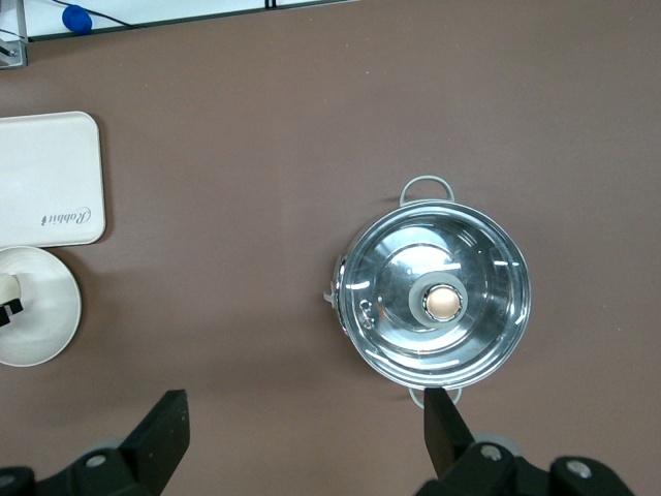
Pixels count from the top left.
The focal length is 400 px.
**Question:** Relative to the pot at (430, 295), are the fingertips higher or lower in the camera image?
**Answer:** Lower.

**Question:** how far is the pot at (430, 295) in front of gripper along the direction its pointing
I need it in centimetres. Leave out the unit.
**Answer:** 30.6

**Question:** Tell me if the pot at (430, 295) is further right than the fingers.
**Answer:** Yes.

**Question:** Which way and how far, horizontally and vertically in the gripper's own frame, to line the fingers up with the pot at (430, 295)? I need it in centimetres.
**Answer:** right 12.8 and down 3.0

